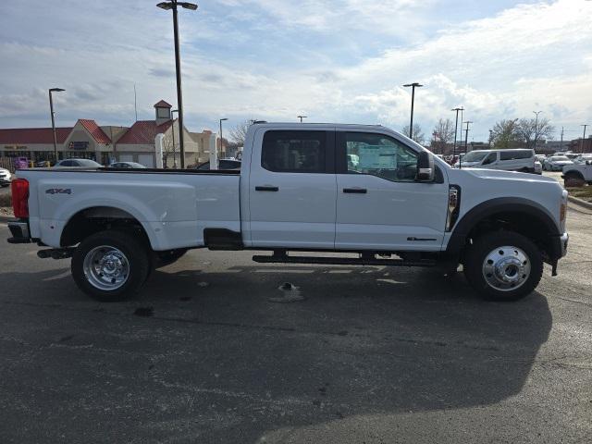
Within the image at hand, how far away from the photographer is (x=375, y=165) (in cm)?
521

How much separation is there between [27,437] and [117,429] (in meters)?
0.53

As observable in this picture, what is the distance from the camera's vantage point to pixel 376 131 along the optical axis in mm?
5234

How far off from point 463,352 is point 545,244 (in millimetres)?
2224

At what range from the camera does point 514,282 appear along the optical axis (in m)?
5.30

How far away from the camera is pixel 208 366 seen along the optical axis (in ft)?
12.4

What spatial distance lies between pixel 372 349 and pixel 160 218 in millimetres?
2766

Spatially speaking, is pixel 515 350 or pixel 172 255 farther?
pixel 172 255

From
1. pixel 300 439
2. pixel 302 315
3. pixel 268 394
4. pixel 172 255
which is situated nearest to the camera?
pixel 300 439

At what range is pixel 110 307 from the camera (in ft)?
17.1

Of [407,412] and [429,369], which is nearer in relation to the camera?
[407,412]

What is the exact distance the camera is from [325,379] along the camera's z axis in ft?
11.7

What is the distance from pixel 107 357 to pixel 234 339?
1.12 m

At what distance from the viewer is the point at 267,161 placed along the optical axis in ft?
17.3

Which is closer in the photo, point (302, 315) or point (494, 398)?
point (494, 398)

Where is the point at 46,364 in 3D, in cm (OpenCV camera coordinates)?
(-208, 119, 379)

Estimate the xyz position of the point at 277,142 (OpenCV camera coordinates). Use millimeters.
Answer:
(-211, -927, 5312)

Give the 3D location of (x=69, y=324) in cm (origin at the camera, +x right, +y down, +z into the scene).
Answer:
(-234, 106, 469)

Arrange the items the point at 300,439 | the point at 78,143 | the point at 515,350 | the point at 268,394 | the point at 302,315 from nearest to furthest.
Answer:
the point at 300,439
the point at 268,394
the point at 515,350
the point at 302,315
the point at 78,143

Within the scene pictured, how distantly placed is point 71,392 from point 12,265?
15.1 ft

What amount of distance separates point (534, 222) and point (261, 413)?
4.03 metres

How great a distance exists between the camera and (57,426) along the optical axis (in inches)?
115

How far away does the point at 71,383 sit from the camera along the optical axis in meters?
3.49
